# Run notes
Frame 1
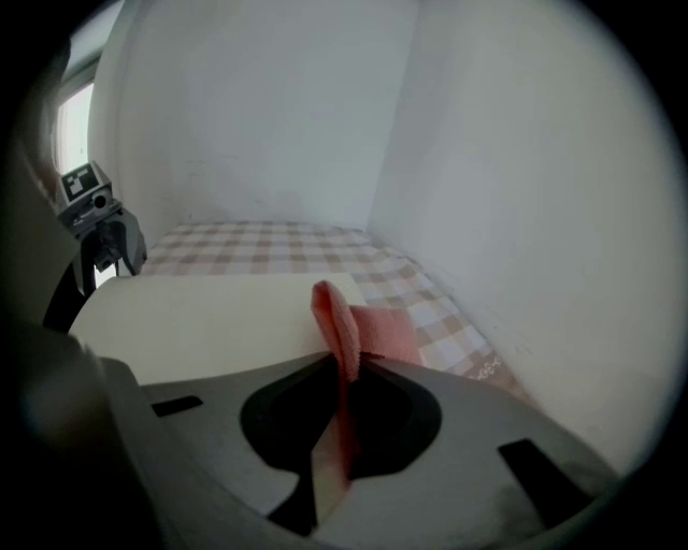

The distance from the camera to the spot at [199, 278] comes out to 6 inches.
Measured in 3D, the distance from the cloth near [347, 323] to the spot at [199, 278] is 7 inches.
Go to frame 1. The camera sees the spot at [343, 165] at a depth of 20 inches.
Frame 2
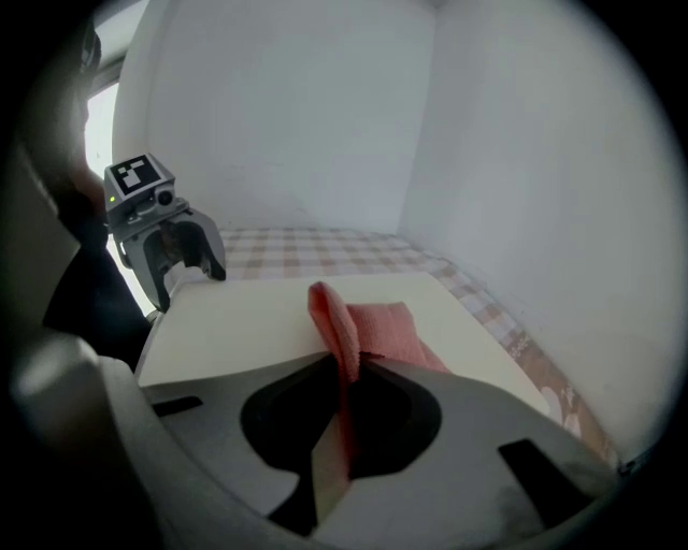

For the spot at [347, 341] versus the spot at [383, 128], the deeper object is the spot at [383, 128].
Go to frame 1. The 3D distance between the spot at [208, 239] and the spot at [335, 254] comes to 13 inches.
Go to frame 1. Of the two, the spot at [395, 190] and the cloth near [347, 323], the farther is the spot at [395, 190].
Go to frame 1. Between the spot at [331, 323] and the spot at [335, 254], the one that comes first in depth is the spot at [331, 323].
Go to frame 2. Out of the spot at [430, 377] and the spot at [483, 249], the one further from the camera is the spot at [483, 249].
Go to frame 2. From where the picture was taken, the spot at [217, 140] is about 13 inches away.
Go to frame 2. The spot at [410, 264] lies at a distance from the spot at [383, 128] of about 19 inches.
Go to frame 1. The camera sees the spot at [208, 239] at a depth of 13 inches.
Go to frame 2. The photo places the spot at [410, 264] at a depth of 16 inches.
